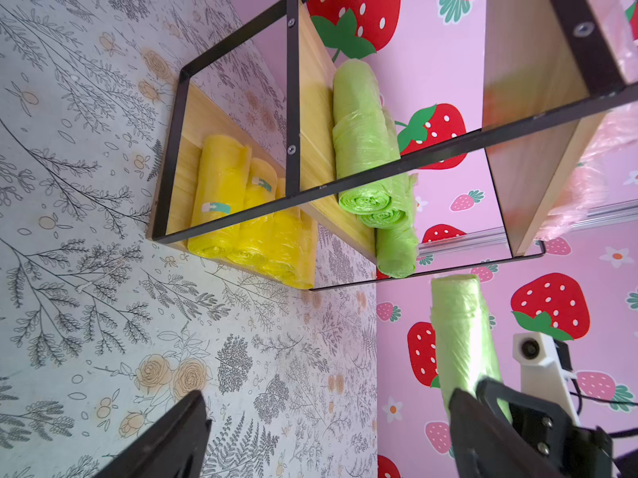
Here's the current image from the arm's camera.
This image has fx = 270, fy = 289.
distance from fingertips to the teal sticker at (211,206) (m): 0.236
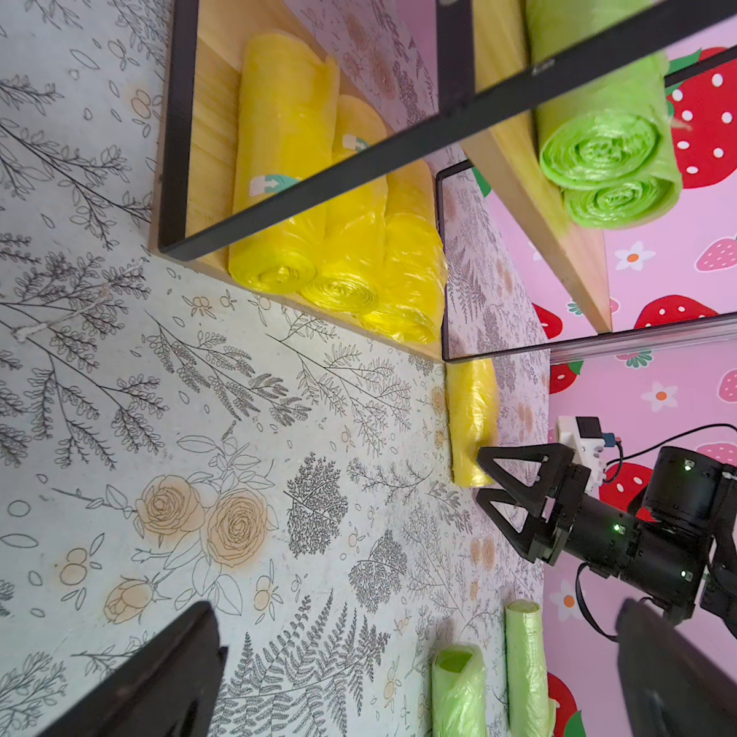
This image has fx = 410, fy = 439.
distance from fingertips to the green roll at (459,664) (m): 0.330
